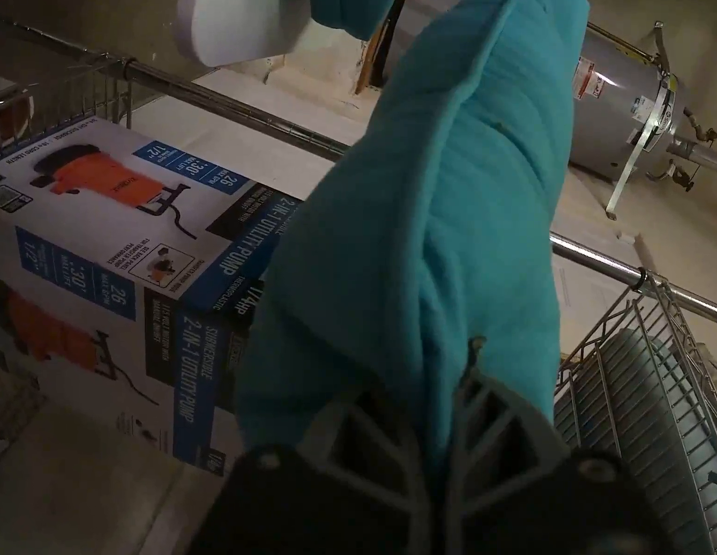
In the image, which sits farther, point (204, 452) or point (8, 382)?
point (8, 382)

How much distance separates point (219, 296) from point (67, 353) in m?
0.195

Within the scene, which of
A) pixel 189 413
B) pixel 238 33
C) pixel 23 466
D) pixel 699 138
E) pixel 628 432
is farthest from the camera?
pixel 699 138

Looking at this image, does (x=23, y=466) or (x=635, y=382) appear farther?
(x=23, y=466)

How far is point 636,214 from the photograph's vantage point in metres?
2.032

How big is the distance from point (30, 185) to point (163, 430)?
0.867ft

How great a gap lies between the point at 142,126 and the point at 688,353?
155.3 centimetres

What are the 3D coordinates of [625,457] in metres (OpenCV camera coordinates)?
(0.308, 0.218, 0.484)

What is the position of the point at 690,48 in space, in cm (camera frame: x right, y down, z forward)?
(177.2, -124.3, 200.1)

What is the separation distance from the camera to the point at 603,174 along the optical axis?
7.027 ft

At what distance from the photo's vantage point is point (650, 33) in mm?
2020

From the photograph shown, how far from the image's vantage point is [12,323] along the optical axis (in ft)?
1.452

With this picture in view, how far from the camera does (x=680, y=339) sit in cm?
43.5

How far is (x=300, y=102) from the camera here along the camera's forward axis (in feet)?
6.131

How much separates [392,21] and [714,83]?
186.8 cm

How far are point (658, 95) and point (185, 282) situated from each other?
87.70 inches

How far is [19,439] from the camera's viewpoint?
647 mm

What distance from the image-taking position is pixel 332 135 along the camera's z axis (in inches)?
69.57

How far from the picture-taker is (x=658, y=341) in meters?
0.506

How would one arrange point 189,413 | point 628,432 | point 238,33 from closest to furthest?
1. point 238,33
2. point 189,413
3. point 628,432

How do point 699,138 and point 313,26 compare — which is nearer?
point 313,26

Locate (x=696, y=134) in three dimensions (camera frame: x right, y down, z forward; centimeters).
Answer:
(183.1, -77.7, 209.6)

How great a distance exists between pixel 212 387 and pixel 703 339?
65.74 inches
